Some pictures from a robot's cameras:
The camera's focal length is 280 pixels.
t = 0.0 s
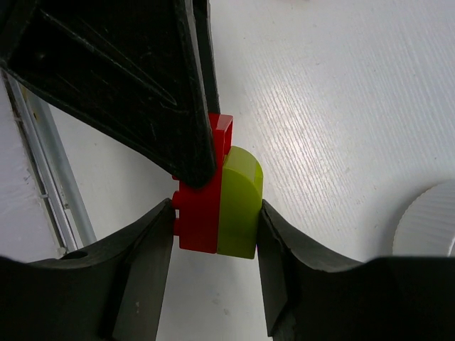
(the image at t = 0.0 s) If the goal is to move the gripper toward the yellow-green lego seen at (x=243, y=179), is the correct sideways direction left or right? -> right
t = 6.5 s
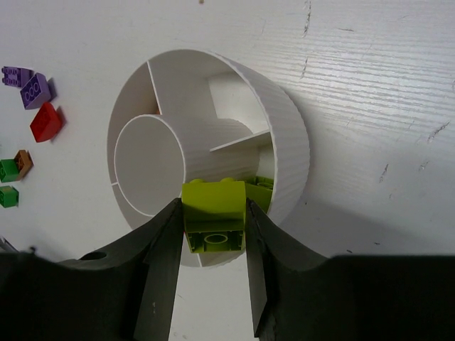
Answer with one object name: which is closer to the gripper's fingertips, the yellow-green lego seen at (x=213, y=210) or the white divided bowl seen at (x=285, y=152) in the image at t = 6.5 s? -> the yellow-green lego
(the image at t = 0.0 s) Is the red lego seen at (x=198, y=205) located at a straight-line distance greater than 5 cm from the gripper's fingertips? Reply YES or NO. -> NO
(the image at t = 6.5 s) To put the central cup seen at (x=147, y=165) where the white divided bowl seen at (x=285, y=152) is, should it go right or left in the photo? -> right
